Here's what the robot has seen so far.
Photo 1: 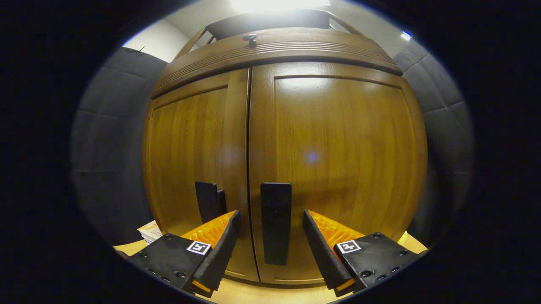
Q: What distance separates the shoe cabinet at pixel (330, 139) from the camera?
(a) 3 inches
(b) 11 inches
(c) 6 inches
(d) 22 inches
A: (c)
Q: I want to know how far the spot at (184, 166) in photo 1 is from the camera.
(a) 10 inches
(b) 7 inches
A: (b)
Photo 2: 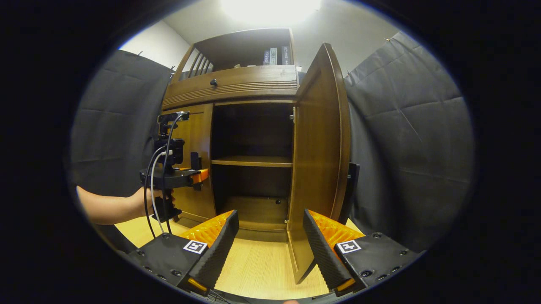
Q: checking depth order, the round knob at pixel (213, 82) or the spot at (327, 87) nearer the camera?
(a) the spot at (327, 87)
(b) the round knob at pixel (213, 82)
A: (a)
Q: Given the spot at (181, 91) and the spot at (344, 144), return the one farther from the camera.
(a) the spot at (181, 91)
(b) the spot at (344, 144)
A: (a)
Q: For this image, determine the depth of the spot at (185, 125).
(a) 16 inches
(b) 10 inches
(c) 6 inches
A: (a)
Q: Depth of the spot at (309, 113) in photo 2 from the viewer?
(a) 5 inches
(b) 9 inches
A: (b)
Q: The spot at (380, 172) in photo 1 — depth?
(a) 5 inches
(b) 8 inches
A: (a)
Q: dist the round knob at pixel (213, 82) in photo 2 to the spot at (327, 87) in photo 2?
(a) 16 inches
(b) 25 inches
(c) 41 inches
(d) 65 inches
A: (a)
